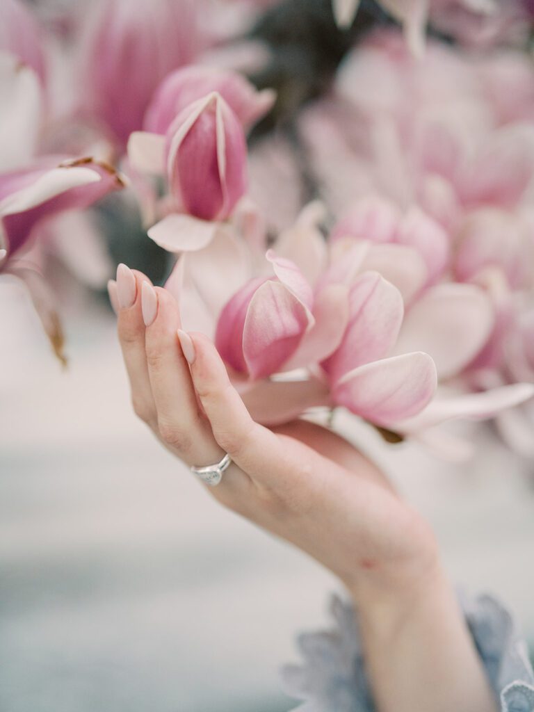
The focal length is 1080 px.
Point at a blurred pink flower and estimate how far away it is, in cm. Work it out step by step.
Pixel: (195, 172)
Endpoints: (181, 249), (208, 94)
Size in pixels = √((208 − 181)² + (249 − 94)²) = 157 px
True size ≈ 6.4 cm
Distance = focal length × true size ÷ size in pixels = 1080 × 6.4 ÷ 157 = 44.0 cm
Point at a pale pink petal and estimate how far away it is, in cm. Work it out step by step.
Pixel: (368, 325)
Endpoints: (334, 382), (388, 282)
Size in pixels = √((388 − 334)² + (382 − 282)²) = 114 px
True size ≈ 4.4 cm
Distance = focal length × true size ÷ size in pixels = 1080 × 4.4 ÷ 114 = 41.7 cm
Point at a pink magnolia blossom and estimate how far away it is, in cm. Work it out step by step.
Pixel: (301, 327)
Endpoints: (181, 257), (427, 400)
Size in pixels = √((427 − 181)² + (400 − 257)²) = 285 px
True size ≈ 11.3 cm
Distance = focal length × true size ÷ size in pixels = 1080 × 11.3 ÷ 285 = 42.8 cm
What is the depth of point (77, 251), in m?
0.558
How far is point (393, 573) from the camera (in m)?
0.500
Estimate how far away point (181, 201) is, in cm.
44.8
